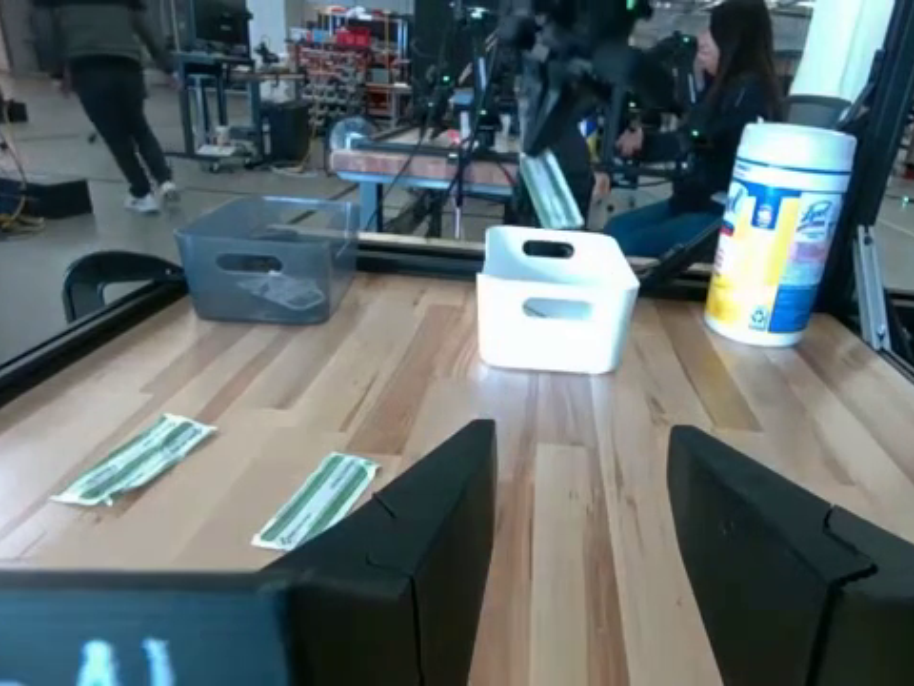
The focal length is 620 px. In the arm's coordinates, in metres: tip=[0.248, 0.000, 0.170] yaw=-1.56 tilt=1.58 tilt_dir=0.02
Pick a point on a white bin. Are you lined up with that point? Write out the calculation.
White bin: pixel (532, 317)
Going straight down, the gripper lands: below the image
Error right in the image ≈ -0.012 m
Error up in the image ≈ 0.401 m
Image right, in the arm's axes = (cos(yaw), sin(yaw)) = (cos(-1.56), sin(-1.56)) = (0.011, -1.000)
Image up, in the arm's axes = (-sin(yaw), cos(yaw)) = (1.000, 0.011)
Move = error right × image right + error up × image up = -0.012 × (0.011, -1.000) + 0.401 × (1.000, 0.011) = (0.401, 0.016) m
Goal = tip + move = (0.248, 0.000) + (0.401, 0.016) = (0.649, 0.016) m
Length of the move = √(0.401² + 0.016²) = 0.401 m
Lined up (within 0.02 m)? 0.401 ≥ 0.02, so no
